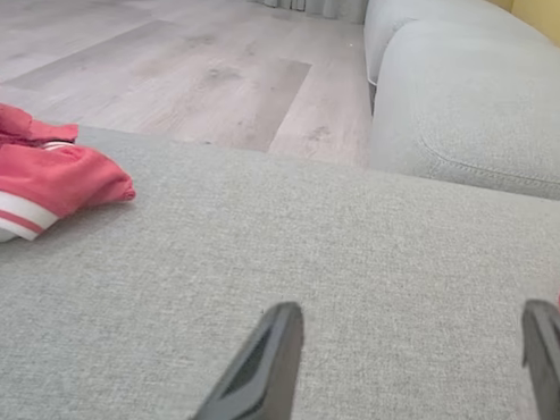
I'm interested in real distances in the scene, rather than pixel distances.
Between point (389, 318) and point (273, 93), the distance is 175 centimetres.
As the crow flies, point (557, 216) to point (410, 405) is 26 centimetres.
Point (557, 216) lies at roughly 40 centimetres from the camera.
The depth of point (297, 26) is 316 centimetres.
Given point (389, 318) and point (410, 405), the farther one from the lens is point (389, 318).
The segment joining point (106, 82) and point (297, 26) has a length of 157 centimetres.
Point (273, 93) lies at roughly 195 centimetres from the camera.
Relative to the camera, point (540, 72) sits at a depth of 98 centimetres.
